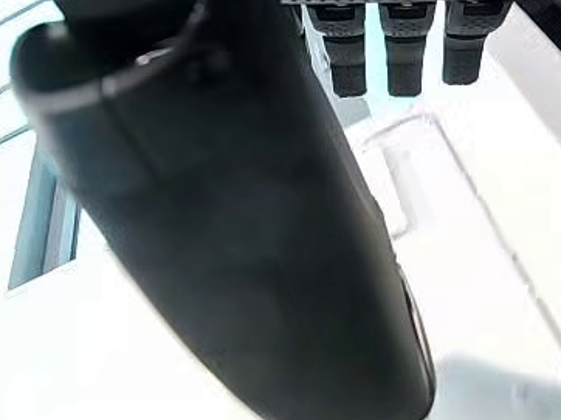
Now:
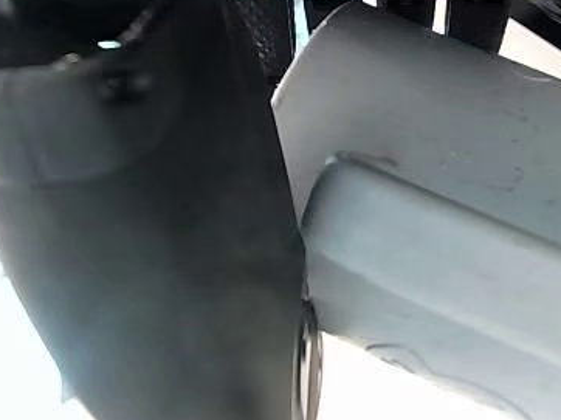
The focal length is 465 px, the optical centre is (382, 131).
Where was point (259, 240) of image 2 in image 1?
on the gripper
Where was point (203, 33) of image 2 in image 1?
on the gripper
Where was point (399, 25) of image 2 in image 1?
on the gripper
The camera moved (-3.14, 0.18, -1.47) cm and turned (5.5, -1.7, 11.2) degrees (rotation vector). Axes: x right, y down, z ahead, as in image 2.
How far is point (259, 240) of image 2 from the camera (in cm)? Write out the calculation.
In image 1: it moves with the camera, so can't triangulate
Depth by eye ≈ 6.0 cm
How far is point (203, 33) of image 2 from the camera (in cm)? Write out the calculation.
In image 1: it moves with the camera, so can't triangulate
Depth by eye ≈ 5.1 cm
